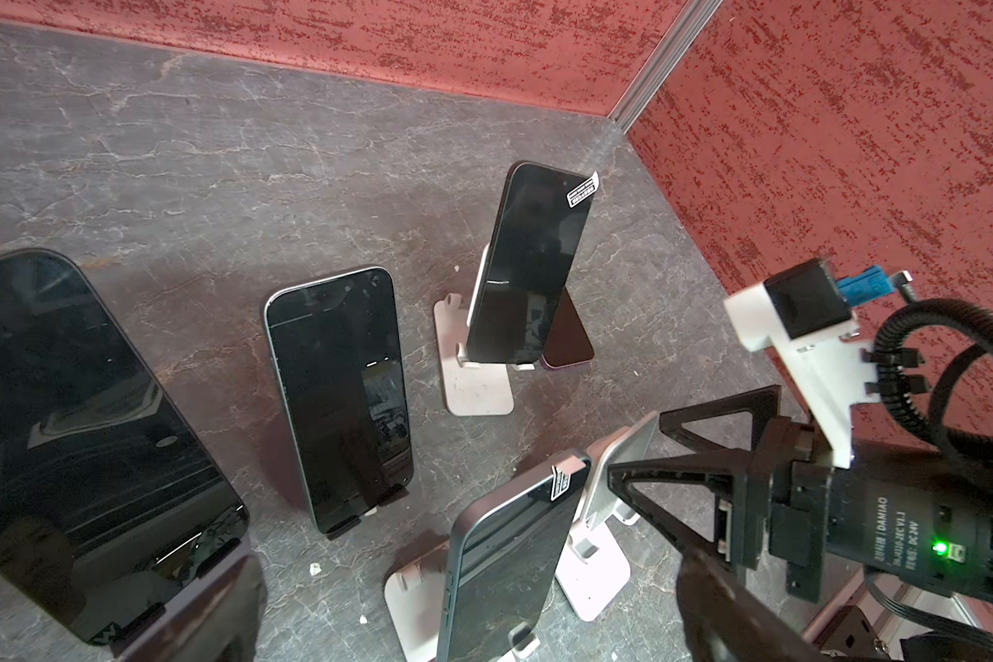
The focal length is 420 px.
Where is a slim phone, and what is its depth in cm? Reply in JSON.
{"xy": [543, 213], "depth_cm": 29.7}
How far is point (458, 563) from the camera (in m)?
0.155
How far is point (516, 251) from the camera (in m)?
0.304
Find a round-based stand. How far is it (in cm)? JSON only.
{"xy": [416, 585], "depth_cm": 26.9}
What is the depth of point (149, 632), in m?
0.204
